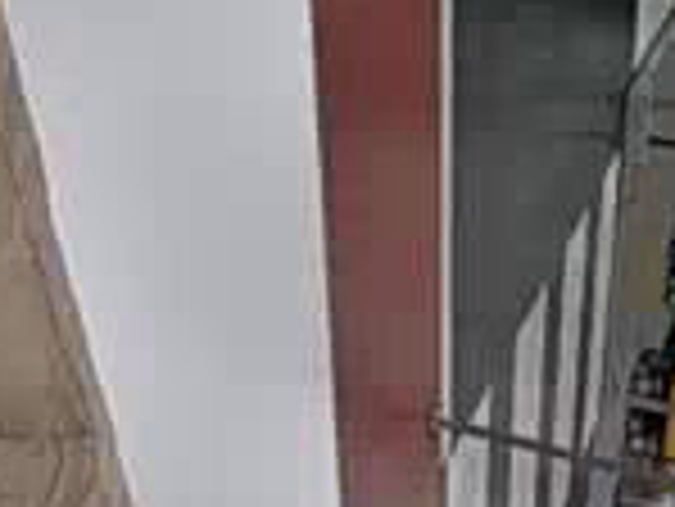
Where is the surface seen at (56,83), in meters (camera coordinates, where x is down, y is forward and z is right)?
(-0.059, 0.334, -0.097)

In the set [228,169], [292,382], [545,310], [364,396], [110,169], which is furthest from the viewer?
[545,310]

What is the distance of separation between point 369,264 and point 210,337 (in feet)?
7.886

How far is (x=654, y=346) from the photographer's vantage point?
9.513 meters

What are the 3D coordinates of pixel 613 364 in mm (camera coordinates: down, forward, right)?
(829, 7498, 2080)

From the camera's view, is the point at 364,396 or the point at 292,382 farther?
the point at 364,396

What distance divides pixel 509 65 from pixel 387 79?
124.3 centimetres

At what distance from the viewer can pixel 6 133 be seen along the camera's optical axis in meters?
0.307

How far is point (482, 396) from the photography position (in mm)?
4269

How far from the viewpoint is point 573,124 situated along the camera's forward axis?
5082 millimetres

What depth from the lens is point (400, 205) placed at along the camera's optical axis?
118.69 inches

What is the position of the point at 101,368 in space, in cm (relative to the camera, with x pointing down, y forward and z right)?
(4.5, 38.8, -9.3)

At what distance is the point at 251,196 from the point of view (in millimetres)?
470

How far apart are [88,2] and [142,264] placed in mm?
111

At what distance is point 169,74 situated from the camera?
39.3 cm

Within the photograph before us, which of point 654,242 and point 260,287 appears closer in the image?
point 260,287

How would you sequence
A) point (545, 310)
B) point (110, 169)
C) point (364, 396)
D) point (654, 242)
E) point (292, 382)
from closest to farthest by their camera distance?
point (110, 169)
point (292, 382)
point (364, 396)
point (545, 310)
point (654, 242)

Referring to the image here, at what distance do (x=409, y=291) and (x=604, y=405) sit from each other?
473.7 centimetres

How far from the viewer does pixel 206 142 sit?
0.426m

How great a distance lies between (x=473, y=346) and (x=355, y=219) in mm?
1454

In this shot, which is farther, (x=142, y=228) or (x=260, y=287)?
(x=260, y=287)

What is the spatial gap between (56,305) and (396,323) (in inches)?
111.35

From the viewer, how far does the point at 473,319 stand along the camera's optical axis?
12.906 feet
